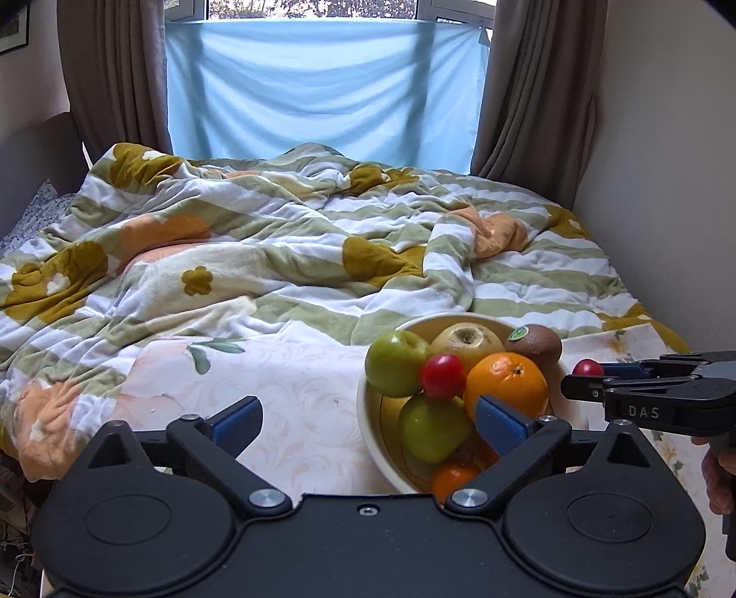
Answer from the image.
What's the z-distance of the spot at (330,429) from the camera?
approx. 25.6 centimeters
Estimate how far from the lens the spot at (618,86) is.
approx. 70.5 centimeters
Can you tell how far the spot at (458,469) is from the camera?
approx. 20.1 centimeters
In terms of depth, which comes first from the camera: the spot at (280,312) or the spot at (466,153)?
the spot at (280,312)
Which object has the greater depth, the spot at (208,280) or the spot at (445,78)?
the spot at (445,78)
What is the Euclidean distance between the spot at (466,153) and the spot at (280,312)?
approx. 113.5 centimeters
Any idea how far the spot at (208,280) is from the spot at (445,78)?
approx. 113.9 centimeters
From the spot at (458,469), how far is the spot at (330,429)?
approx. 10.3 centimeters
